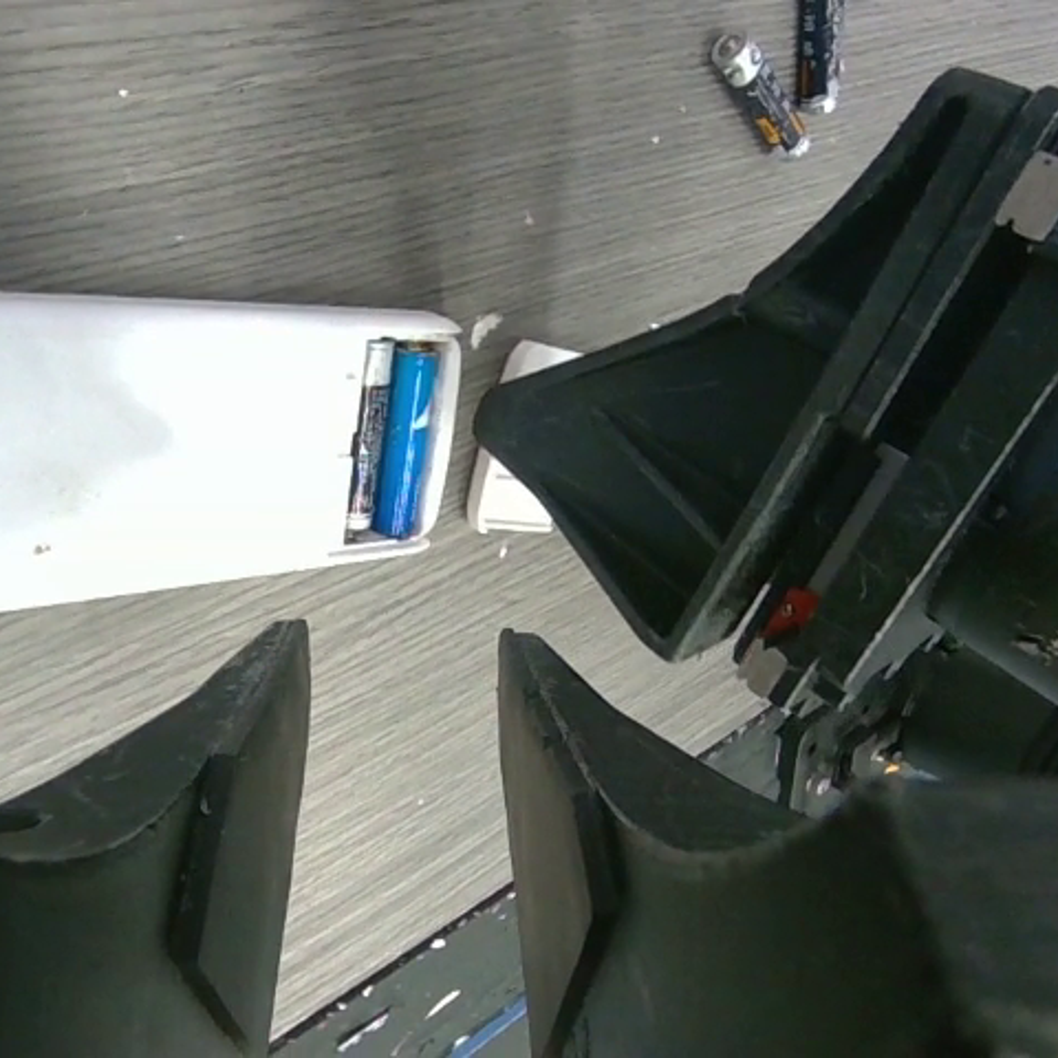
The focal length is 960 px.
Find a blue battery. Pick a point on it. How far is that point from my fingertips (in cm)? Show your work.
Where the fingertips would meet: pixel (396, 649), depth: about 14.9 cm
Blue battery: pixel (413, 364), depth: about 20.4 cm
Ahead = object depth - fingertip depth = 20.4 - 14.9 = 5.5 cm
Right of the fingertips: about 0.2 cm
Down from the fingertips: about -5.4 cm
Distance = sqrt(ahead^2 + right^2 + down^2) = sqrt(5.5^2 + 0.2^2 + (-5.4)^2) = 7.7 cm
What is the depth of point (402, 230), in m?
0.206
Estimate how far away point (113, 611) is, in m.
0.197
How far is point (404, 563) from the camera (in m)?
0.241
